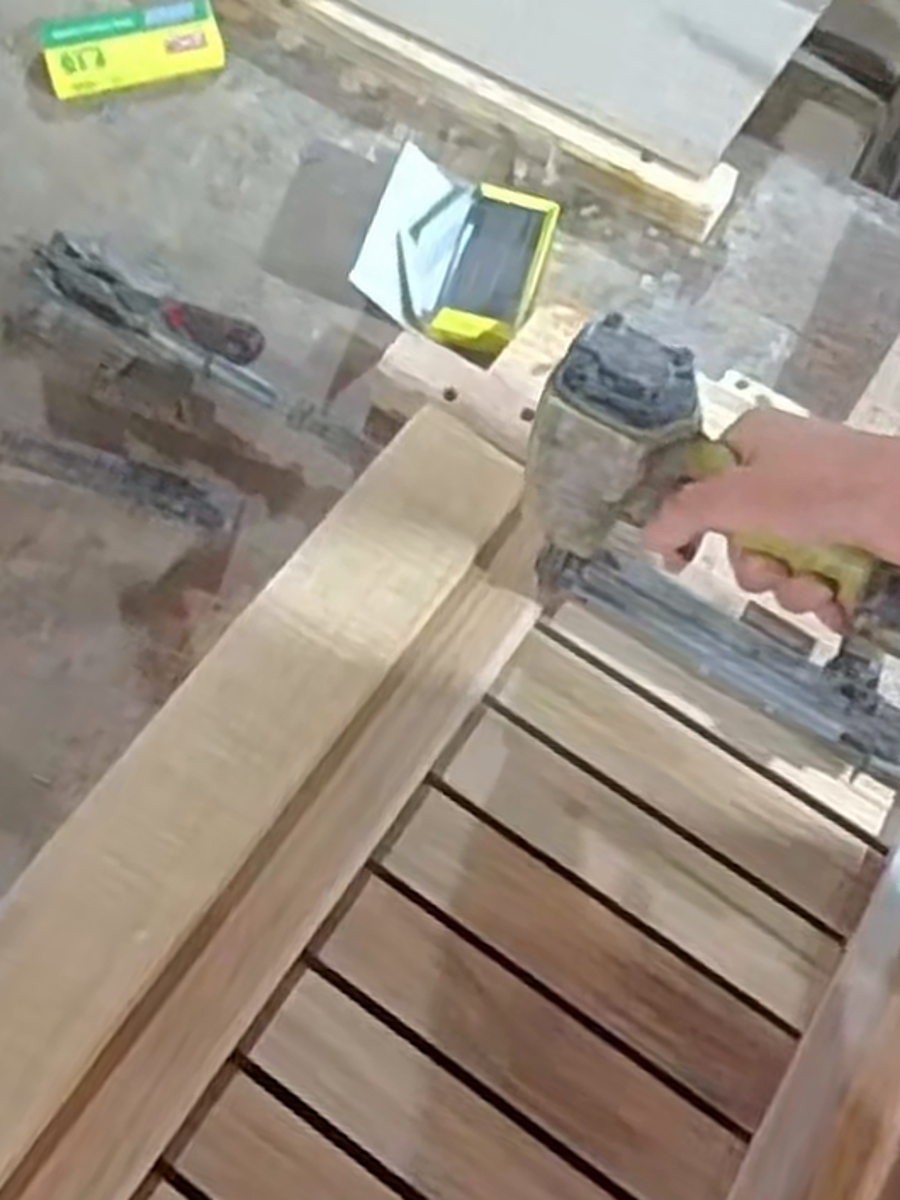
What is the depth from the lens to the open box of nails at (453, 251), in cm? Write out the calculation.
Opposite edges: (370, 220), (538, 289)
Physical size parallel to the image plane ~ 11.9 cm
Size in the image = sqrt((538 - 370)**2 + (289 - 220)**2) = 182 px
Focal length ~ 1230 px
Depth = focal length * physical size / size in the image = 1230 * 11.9 / 182 = 80.4 cm
